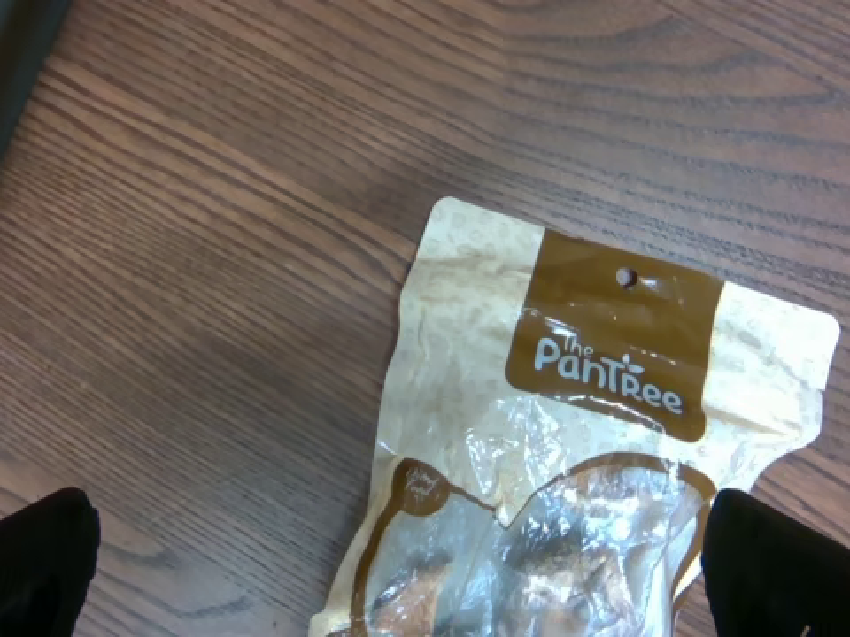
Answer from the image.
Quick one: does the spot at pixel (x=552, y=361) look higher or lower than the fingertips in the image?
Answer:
higher
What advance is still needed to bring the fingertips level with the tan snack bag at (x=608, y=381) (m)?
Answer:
0.098 m
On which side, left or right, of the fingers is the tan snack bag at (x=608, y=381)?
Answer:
right
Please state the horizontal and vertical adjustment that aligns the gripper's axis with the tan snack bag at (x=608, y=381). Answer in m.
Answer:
right: 0.075 m; down: 0.034 m
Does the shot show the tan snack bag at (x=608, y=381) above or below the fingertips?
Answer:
above
